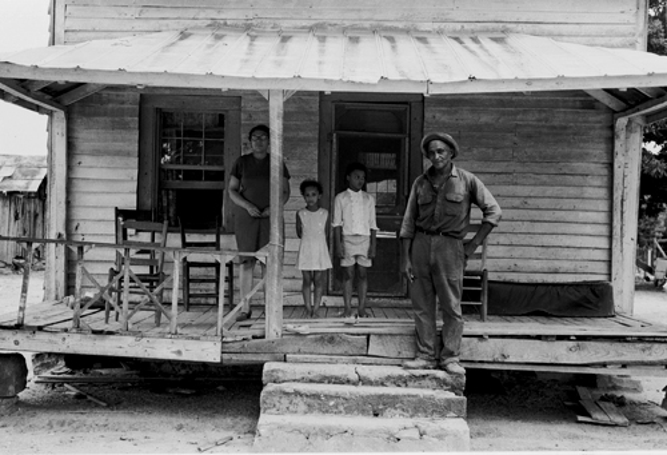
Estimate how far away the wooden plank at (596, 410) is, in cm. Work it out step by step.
Endpoints: (584, 399), (604, 422)
Real span ≈ 30.1 cm
Span in pixels = √((604 − 584)² + (422 − 399)²) = 30 px
Focal length ≈ 680 px
Distance = focal length × real span / span in pixels = 680 × 30.1 / 30 = 682.3 cm
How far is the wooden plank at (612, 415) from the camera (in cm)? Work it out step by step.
Endpoints: (595, 402), (629, 424)
Real span ≈ 38.2 cm
Span in pixels = √((629 − 595)² + (424 − 402)²) = 40 px
Distance = focal length × real span / span in pixels = 680 × 38.2 / 40 = 649.4 cm
